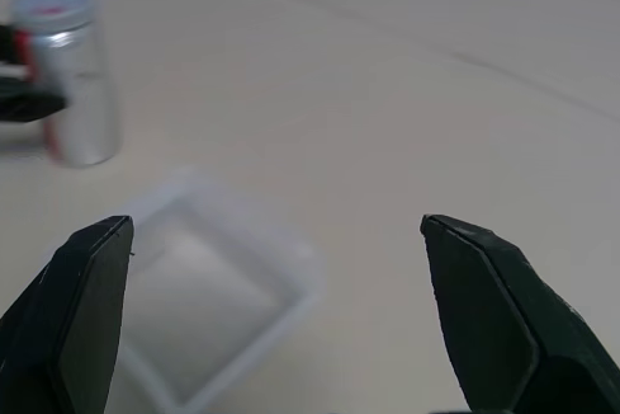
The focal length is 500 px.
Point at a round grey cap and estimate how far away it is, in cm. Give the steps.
Location: (52, 8)
Edge pixels: (12, 13), (93, 6)
Size in pixels = √((93 − 12)² + (13 − 6)²) = 81 px
Actual size ≈ 4.9 cm
Depth = focal length × actual size / size in pixels = 500 × 4.9 / 81 = 30.2 cm
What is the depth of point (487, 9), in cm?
58.0
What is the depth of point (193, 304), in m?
0.285
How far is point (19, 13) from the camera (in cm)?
30.7
